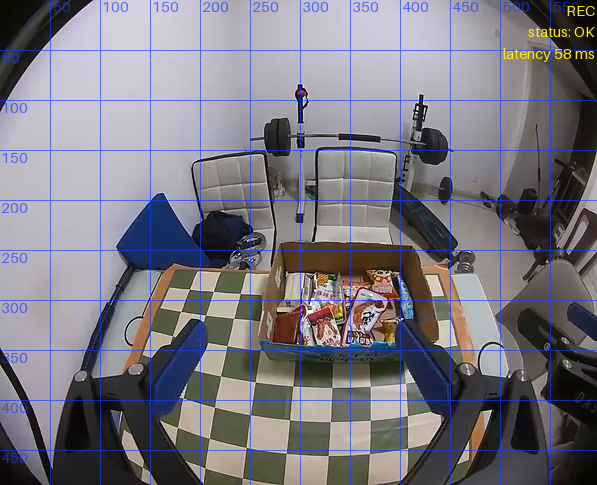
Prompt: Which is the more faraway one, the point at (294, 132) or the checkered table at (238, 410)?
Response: point at (294, 132)

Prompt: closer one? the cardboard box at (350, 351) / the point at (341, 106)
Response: cardboard box at (350, 351)

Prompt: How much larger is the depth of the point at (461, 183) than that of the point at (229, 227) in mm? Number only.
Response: 936

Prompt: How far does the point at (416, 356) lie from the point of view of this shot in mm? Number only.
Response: 85

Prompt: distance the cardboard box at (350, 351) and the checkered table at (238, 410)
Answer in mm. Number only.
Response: 253

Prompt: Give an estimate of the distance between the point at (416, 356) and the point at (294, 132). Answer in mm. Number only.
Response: 1981

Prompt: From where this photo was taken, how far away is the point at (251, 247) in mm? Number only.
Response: 1106

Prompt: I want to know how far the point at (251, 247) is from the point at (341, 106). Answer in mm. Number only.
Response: 1490

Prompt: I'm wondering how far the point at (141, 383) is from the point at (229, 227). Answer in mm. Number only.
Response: 1092

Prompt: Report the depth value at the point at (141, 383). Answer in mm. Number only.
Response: 57

